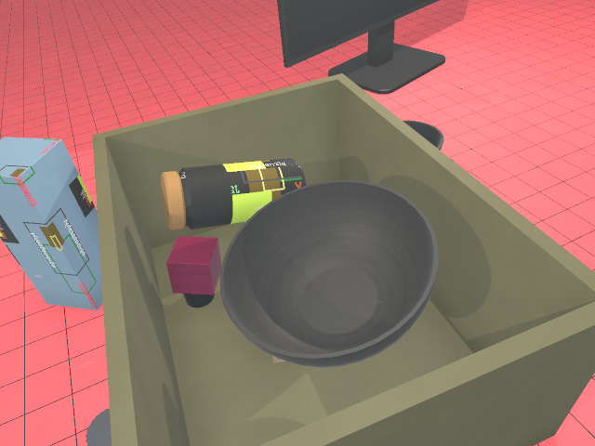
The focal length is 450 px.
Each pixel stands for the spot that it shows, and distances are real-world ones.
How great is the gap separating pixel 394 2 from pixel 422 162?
0.61m

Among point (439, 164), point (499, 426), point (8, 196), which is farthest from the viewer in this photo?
point (8, 196)

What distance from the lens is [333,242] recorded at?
16.70 inches

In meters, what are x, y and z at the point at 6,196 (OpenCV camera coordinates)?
(-0.272, -0.025, 0.418)

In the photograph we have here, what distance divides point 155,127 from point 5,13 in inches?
63.56

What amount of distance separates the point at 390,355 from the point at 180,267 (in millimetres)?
228

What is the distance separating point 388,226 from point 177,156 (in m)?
0.27

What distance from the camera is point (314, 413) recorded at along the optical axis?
1.319ft

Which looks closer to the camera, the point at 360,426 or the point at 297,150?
the point at 360,426

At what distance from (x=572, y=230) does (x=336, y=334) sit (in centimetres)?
36.5

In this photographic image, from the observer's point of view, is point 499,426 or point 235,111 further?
point 235,111

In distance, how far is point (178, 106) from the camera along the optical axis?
0.92m

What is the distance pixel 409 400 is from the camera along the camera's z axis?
0.23m

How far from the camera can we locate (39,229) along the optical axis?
0.44 meters

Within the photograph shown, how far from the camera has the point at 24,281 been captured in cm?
56.9

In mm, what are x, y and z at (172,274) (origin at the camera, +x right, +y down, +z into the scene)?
(-129, 53, 464)

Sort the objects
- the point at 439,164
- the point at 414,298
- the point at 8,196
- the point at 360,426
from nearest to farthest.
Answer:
the point at 360,426
the point at 414,298
the point at 439,164
the point at 8,196

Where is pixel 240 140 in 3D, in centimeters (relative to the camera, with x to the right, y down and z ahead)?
(-6.9, -10.0, 54.3)

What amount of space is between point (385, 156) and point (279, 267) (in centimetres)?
17.3

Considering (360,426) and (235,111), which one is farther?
(235,111)

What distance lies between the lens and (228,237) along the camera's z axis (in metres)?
0.59

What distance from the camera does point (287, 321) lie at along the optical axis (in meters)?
0.39

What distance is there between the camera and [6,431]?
41.8cm
